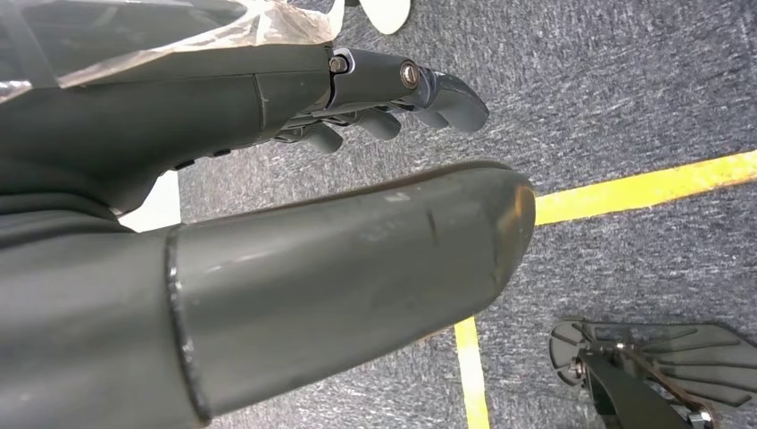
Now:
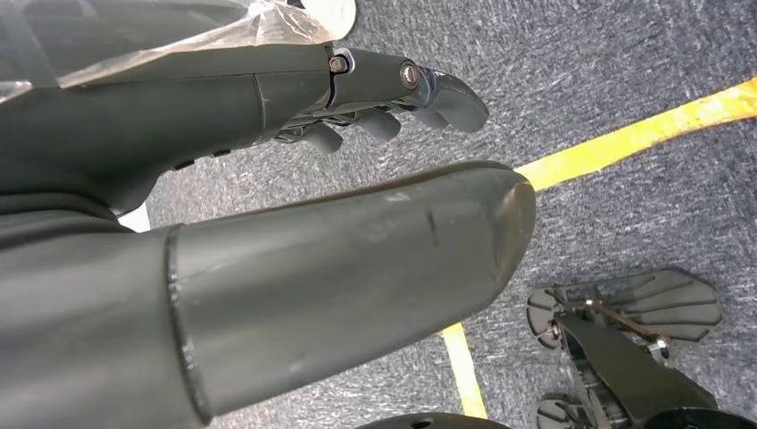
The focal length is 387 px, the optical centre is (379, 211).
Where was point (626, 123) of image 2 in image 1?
[688, 161]
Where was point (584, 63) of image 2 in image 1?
[650, 91]
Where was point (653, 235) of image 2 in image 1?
[702, 284]
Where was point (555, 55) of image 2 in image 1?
[619, 78]
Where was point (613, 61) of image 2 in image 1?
[684, 92]
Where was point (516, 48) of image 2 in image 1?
[576, 66]
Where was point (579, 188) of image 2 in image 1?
[625, 222]
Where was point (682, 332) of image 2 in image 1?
[719, 393]
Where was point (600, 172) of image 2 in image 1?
[650, 208]
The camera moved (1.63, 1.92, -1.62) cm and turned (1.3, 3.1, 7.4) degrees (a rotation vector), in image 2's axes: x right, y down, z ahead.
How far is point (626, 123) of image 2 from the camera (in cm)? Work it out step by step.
In image 1: (688, 161)
Lens distortion: small
Corrected for the turn = (688, 161) rotated by (-1.3, -3.1, -7.4) degrees = (646, 135)
Parallax in x = 646 − 626 = 20 px
Pixels from centre = 646 − 379 = 267 px
Depth = (focal length × move right − pixels from centre × move ahead) / parallax = (387 × 1.63 − 267 × (-1.62)) / 20 = (630.81 − (-432.54)) / 20 = 1063.35 / 20 = 53.2 cm
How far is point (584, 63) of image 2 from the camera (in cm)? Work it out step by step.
In image 1: (650, 91)
Lens distortion: small
Corrected for the turn = (650, 91) rotated by (-1.3, -3.1, -7.4) degrees = (602, 73)
Parallax in x = 602 − 584 = 18 px
Pixels from centre = 602 − 379 = 223 px
Depth = (focal length × move right − pixels from centre × move ahead) / parallax = (387 × 1.63 − 223 × (-1.62)) / 18 = (630.81 − (-361.26)) / 18 = 992.07 / 18 = 55.1 cm
